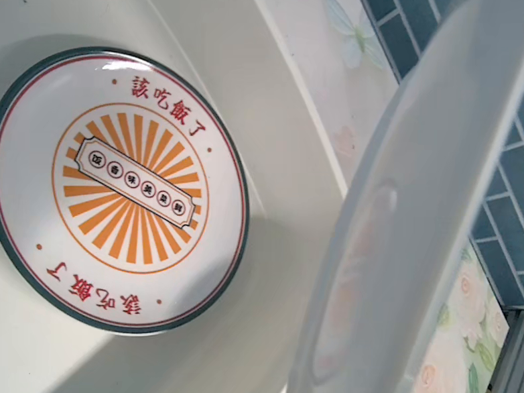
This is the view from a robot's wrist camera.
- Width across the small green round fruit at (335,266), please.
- This image doesn't seem to have a small green round fruit in it.
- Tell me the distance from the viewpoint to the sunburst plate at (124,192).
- Around 309 mm.
